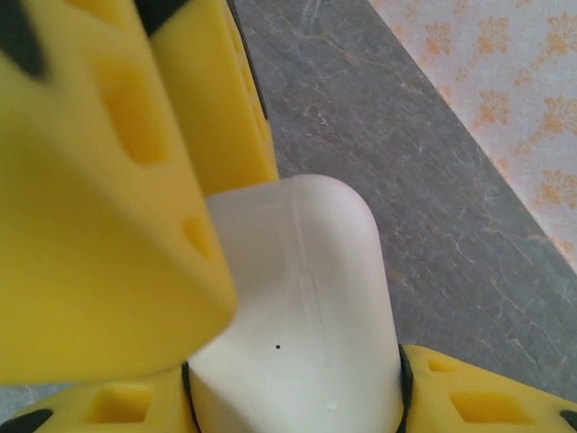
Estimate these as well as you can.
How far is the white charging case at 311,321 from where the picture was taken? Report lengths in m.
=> Approximately 0.074 m
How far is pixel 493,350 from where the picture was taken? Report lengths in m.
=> Approximately 0.417 m
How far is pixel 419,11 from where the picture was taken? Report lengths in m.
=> Approximately 0.621 m
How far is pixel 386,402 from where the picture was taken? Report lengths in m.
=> Approximately 0.075 m
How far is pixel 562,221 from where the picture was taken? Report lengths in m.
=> Approximately 0.521 m
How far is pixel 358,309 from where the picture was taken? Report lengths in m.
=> Approximately 0.074 m
